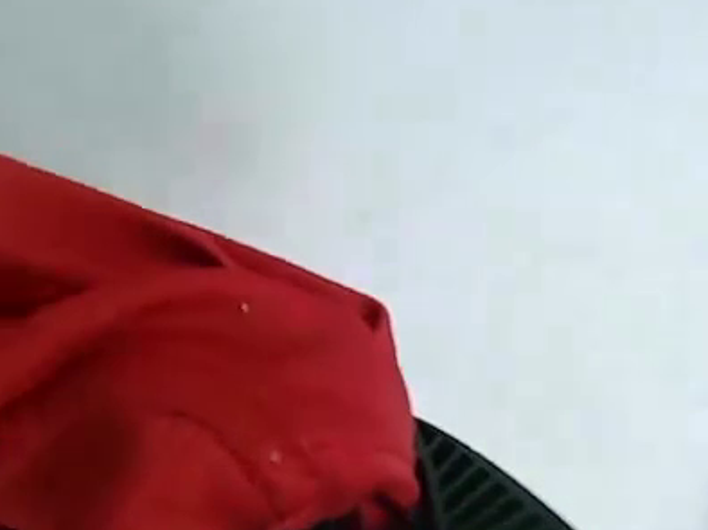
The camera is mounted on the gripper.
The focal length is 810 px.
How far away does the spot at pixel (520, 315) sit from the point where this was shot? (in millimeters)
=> About 257 mm.
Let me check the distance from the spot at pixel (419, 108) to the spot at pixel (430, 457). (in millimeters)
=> About 158 mm.
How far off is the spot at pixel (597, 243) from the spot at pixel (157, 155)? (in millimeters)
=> About 142 mm.
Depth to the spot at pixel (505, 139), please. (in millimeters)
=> About 263 mm.
